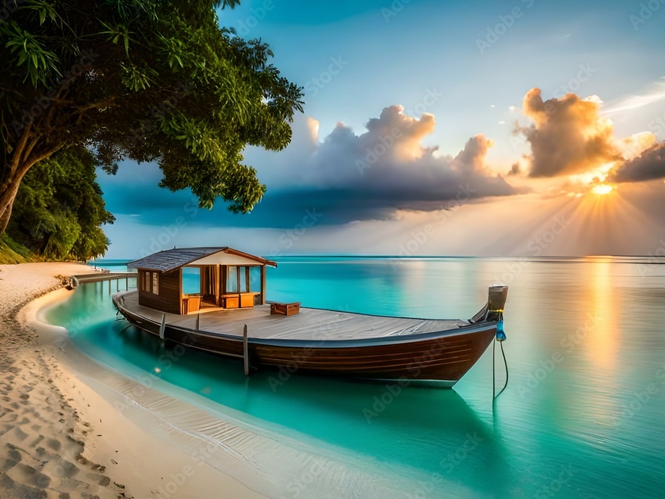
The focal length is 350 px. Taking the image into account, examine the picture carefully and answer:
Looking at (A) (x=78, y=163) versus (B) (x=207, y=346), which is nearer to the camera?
(B) (x=207, y=346)

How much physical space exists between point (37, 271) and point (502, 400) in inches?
1480

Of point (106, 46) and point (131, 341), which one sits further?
point (131, 341)

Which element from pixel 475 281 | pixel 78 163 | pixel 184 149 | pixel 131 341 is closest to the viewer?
pixel 184 149

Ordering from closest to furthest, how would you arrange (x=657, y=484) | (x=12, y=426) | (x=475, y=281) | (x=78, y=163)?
1. (x=12, y=426)
2. (x=657, y=484)
3. (x=78, y=163)
4. (x=475, y=281)

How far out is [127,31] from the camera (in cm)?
716

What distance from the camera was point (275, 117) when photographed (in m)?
10.9

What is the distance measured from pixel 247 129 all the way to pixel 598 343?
1609 centimetres

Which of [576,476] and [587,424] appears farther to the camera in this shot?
[587,424]

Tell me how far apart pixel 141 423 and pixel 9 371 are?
3.05m

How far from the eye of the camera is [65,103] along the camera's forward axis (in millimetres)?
9096

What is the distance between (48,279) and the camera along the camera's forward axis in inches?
1140

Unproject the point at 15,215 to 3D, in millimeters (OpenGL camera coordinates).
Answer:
(-31828, 3433, -37012)

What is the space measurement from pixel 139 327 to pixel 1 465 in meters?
11.3

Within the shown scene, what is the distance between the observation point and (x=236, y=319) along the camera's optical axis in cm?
1177

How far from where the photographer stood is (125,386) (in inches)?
332

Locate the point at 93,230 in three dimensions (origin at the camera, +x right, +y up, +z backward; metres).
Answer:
(-32.04, 2.48, -49.09)

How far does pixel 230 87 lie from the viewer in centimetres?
786

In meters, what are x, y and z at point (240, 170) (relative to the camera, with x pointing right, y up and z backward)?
(-2.67, 2.31, -10.47)

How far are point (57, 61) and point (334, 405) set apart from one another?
9049mm

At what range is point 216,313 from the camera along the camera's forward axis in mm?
12647

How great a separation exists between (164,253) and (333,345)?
33.8ft

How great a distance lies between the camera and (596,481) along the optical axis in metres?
5.33
